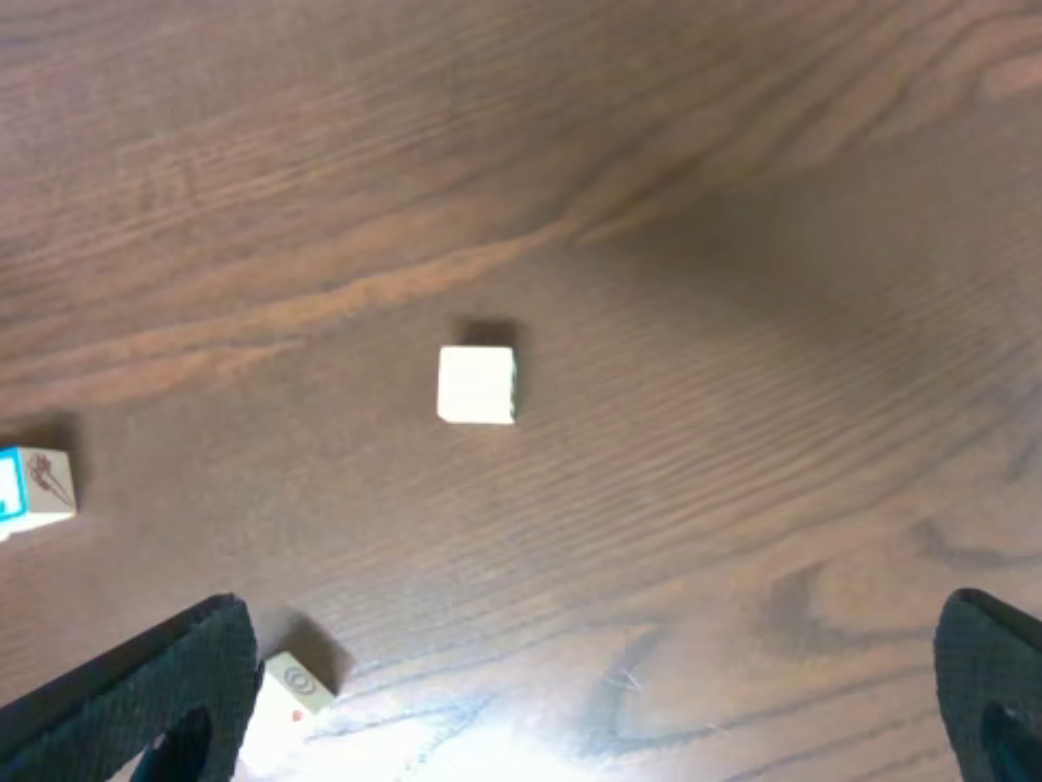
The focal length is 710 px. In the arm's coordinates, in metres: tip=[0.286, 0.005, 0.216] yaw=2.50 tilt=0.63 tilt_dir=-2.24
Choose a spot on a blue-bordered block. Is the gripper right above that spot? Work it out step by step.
Blue-bordered block: at (14, 485)
Spot straight below the gripper: (578, 568)
Error right in the image ≈ -0.232 m
Error up in the image ≈ 0.034 m
Image right, in the arm's axes = (cos(yaw), sin(yaw)) = (cos(2.50), sin(2.50)) = (-0.801, 0.598)
Image up, in the arm's axes = (-sin(yaw), cos(yaw)) = (-0.598, -0.801)
Move = error right × image right + error up × image up = -0.232 × (-0.801, 0.598) + 0.034 × (-0.598, -0.801) = (0.166, -0.166) m
Goal = tip + move = (0.286, 0.005) + (0.166, -0.166) = (0.452, -0.161) m
Distance to move = √(0.166² + (-0.166)²) = 0.235 m
Lined up (within 0.02 m)? 0.235 ≥ 0.02, so no
